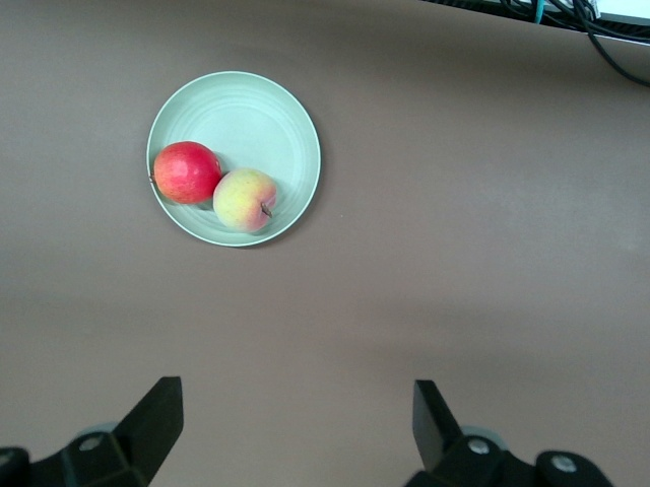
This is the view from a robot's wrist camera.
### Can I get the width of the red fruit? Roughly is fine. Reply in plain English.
The red fruit: about 3 inches.

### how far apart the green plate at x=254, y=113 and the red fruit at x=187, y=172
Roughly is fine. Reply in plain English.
About 5 inches.

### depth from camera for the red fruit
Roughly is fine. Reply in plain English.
18 inches from the camera.

